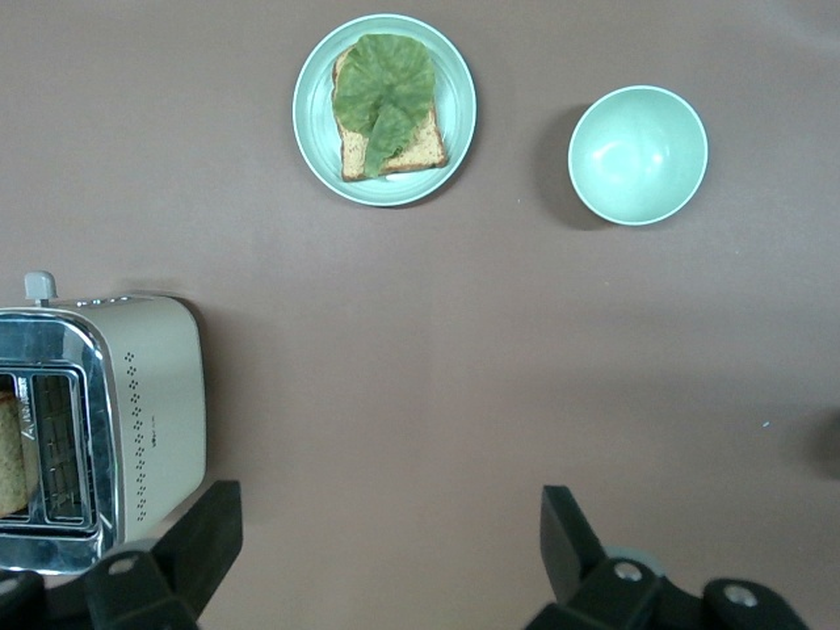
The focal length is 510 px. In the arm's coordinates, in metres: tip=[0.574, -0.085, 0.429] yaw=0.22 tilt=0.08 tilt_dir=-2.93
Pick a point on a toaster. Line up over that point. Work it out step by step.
Toaster: at (103, 377)
Where the gripper would land: (444, 341)
Error right in the image ≈ -0.290 m
Error up in the image ≈ -0.004 m
Image right, in the arm's axes = (cos(yaw), sin(yaw)) = (cos(0.22), sin(0.22)) = (0.976, 0.218)
Image up, in the arm's axes = (-sin(yaw), cos(yaw)) = (-0.218, 0.976)
Move = error right · image right + error up · image up = -0.290 · (0.976, 0.218) + (-0.004) · (-0.218, 0.976) = (-0.282, -0.067) m
Target = tip + move = (0.574, -0.085) + (-0.282, -0.067) = (0.292, -0.152) m
Length of the move = √((-0.282)² + (-0.067)²) = 0.290 m
Lined up to begin with (within 0.02 m)? 0.290 ≥ 0.02, so no
